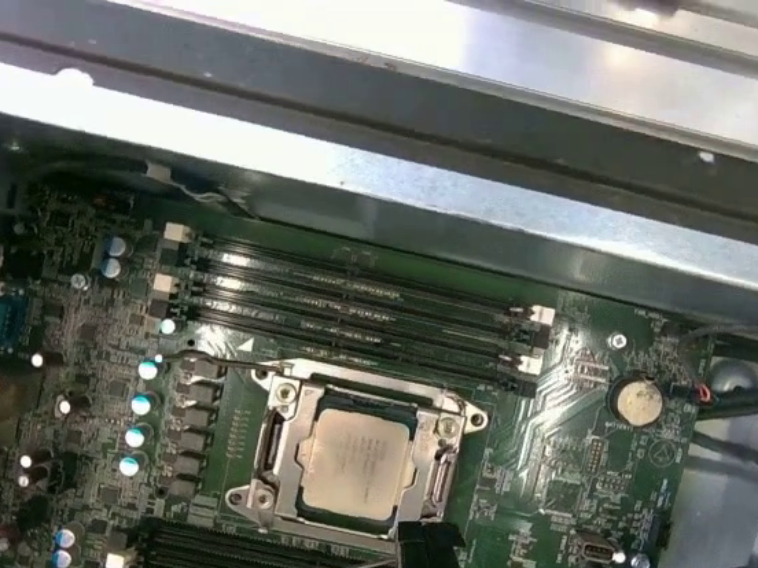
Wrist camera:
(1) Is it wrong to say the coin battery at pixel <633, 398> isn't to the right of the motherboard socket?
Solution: yes
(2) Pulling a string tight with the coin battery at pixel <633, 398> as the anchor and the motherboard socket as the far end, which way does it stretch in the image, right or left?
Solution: left
